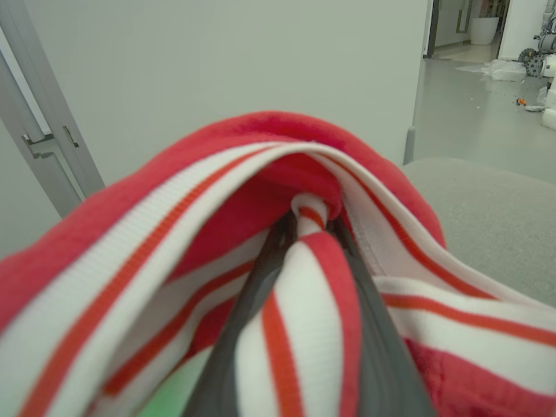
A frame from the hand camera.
Point <369, 69> and point <261, 43>: which is further from the camera?

point <369, 69>

Please determine how far apart point <68, 28> and point <261, 43> are. Measure in mm. No need to be exact. Leave out the unit.

319

Quick one: depth of point <348, 53>? Measure in mm. No need to be exact. Leave out the unit.

699

How far off is point <68, 28> from whoever took this picture? Measure in mm. No need to be exact. Leave out the unit.

390

Nearer to camera: point <533, 267>, or point <305, 91>?

point <533, 267>

What's the z-distance of point <368, 124> from the camera? Measure in mm. No need to be exact. Leave out the unit.

857

How far is point <305, 91> from point <533, 267>? Measure in mm. No need to be exact. Leave out the unit.

562

How far are point <348, 53> and point <368, 124> from each other? Measure in mm. No need to be exact. Leave out the unit.

232

